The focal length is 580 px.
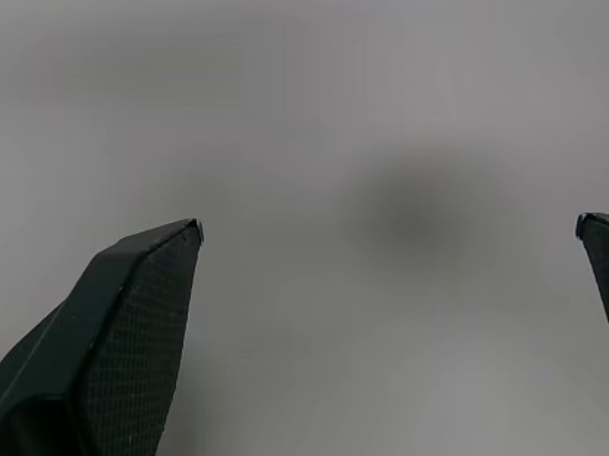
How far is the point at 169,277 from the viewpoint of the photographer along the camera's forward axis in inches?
3.42

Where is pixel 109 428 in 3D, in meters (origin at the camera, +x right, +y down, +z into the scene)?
(-0.022, 0.022, 0.066)

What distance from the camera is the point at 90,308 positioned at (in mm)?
69

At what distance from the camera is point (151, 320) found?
7.9 cm

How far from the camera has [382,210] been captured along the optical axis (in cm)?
17.1

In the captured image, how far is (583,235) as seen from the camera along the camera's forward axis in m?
0.103

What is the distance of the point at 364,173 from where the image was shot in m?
0.179

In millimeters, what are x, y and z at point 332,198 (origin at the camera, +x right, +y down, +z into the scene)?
(9, -9, 175)

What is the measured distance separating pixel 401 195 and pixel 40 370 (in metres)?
0.126

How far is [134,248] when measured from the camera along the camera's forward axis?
0.265 ft

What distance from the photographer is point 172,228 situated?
0.095 metres

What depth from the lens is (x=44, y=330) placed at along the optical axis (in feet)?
0.221

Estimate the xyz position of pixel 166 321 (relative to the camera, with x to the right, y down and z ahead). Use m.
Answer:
(-0.020, 0.013, 0.085)
